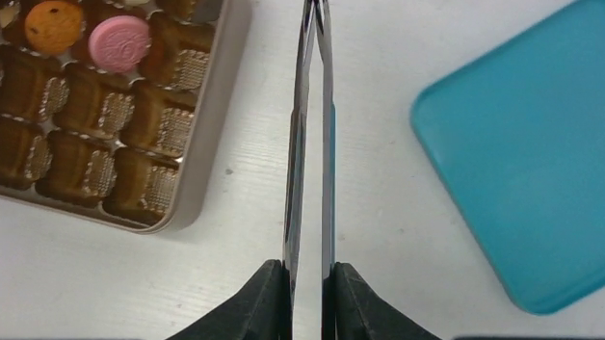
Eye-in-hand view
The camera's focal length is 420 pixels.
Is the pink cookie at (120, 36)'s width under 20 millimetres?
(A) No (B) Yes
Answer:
A
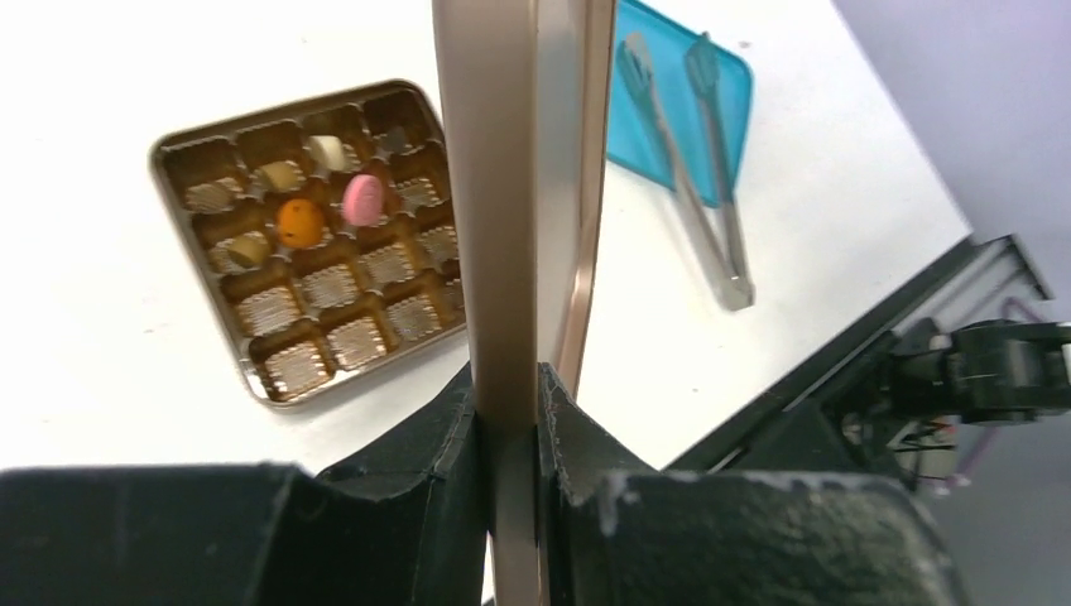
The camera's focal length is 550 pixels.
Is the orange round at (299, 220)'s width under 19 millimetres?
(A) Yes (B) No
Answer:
B
